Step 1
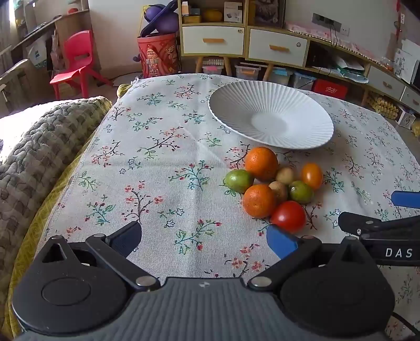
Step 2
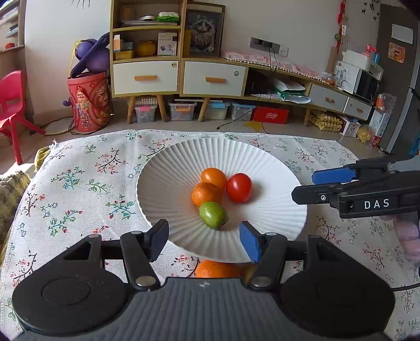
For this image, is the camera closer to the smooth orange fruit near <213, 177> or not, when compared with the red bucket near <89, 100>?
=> Yes.
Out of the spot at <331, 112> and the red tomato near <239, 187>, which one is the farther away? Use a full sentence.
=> For the spot at <331, 112> versus the red tomato near <239, 187>, the deeper object is the spot at <331, 112>.
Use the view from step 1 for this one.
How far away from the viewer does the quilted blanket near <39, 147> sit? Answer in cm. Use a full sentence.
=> The camera sees the quilted blanket near <39, 147> at a depth of 23.3 cm.
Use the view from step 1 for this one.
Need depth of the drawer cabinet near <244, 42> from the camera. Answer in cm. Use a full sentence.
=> The image puts the drawer cabinet near <244, 42> at a depth of 91.8 cm.
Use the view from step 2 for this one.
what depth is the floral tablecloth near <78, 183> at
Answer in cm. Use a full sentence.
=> The camera depth at the floral tablecloth near <78, 183> is 24.9 cm.
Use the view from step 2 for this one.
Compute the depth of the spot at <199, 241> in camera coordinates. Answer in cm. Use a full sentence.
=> Measured from the camera, the spot at <199, 241> is 18.2 cm away.
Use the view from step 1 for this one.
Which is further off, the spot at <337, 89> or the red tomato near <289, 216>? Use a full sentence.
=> Looking at the spot at <337, 89> and the red tomato near <289, 216>, the one further back is the spot at <337, 89>.
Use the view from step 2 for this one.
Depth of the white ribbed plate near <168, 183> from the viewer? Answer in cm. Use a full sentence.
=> The white ribbed plate near <168, 183> appears at a camera distance of 24.9 cm.
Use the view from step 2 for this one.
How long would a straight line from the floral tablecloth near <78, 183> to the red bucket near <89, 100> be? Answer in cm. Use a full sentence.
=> The straight-line distance between the floral tablecloth near <78, 183> and the red bucket near <89, 100> is 92.1 cm.
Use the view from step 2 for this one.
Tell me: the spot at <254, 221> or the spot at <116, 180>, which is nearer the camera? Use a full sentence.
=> The nearer to the camera, of the spot at <254, 221> and the spot at <116, 180>, is the spot at <254, 221>.
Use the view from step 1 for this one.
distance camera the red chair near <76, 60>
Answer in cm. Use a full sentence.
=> Relative to the camera, the red chair near <76, 60> sits at a depth of 98.3 cm.
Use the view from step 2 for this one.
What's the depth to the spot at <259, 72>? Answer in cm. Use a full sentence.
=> The spot at <259, 72> is at a depth of 110.3 cm.
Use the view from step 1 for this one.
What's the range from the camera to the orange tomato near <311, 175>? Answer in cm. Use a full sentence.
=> The orange tomato near <311, 175> lies at roughly 21.9 cm from the camera.
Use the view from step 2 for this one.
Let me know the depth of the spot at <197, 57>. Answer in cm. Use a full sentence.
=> Relative to the camera, the spot at <197, 57> sits at a depth of 93.0 cm.
